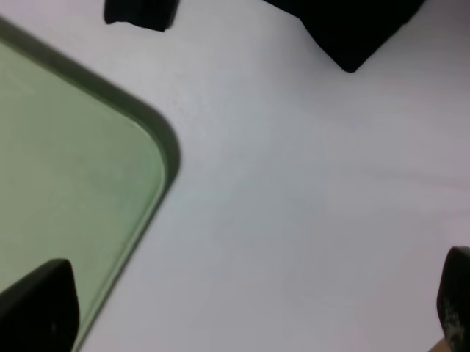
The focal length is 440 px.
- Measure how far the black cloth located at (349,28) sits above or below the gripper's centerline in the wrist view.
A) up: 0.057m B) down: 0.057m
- A
